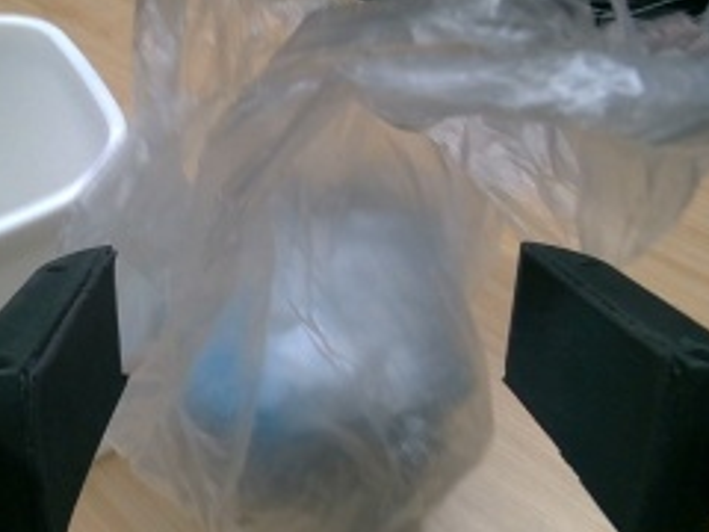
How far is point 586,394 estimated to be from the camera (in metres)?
0.088

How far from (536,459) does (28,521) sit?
26.8cm

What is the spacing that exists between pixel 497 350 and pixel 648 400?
0.266 meters

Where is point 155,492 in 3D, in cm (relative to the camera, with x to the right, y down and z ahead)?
(-8.7, 9.9, 27.3)

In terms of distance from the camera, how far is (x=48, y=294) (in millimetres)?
80

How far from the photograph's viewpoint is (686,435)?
74mm

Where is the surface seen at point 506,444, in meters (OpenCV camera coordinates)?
(0.067, 0.081, 0.305)

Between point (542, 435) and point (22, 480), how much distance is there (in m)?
0.278

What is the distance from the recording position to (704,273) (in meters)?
0.385

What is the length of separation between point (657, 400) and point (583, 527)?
0.237 m

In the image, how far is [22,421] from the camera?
0.063m

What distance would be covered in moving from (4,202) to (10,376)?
9.47 inches

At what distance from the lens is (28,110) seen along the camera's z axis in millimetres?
247

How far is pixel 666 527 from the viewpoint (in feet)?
0.259

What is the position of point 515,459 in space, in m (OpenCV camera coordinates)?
(0.070, 0.086, 0.301)

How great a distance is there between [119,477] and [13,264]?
0.443ft

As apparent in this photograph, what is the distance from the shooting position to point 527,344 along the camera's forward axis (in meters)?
0.103

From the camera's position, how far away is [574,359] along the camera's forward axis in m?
0.091
